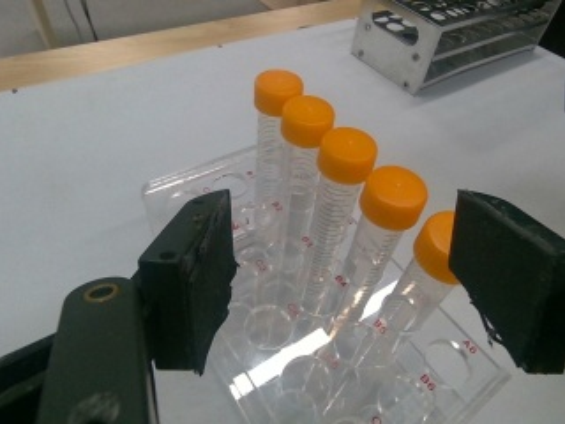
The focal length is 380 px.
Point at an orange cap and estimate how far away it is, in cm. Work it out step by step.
Position in the image: (396, 191)
Endpoints: (366, 184), (421, 212)
Span in pixels = √((421 - 366)² + (212 - 184)²) = 62 px
Actual span ≈ 2.0 cm
Depth = focal length × actual span / span in pixels = 380 × 2.0 / 62 = 12.3 cm
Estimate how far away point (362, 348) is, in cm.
14.2
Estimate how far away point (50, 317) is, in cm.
20.4
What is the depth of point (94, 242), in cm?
23.8
